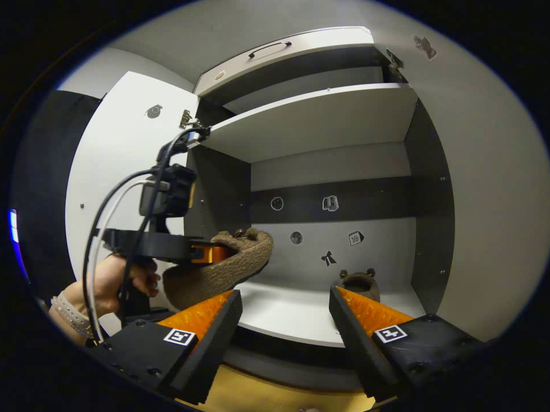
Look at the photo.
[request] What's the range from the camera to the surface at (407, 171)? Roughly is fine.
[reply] 15 in.
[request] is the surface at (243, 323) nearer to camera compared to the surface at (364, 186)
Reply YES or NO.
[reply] YES.
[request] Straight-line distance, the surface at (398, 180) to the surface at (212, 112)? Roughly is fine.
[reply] 22 in.
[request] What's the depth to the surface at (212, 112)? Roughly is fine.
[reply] 18 in.
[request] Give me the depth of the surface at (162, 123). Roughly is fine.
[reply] 12 in.
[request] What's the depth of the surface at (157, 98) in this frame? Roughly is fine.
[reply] 11 in.
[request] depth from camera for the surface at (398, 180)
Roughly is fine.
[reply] 16 in.
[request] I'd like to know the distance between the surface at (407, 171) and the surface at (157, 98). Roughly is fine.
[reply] 26 in.
